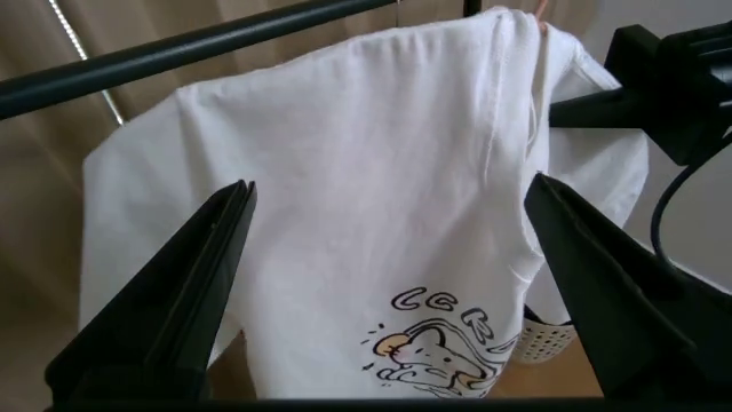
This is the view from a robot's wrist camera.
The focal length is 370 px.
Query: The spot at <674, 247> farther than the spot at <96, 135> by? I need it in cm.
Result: 82.1 cm.
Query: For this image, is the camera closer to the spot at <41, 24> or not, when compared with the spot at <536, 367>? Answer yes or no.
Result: Yes.
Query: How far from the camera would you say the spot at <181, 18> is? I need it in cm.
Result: 55.4 cm.
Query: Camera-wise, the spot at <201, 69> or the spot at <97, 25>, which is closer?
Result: The spot at <97, 25>.
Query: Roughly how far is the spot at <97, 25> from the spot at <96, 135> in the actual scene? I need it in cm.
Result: 15.4 cm.
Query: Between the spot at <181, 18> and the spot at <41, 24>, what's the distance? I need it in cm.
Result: 16.7 cm.
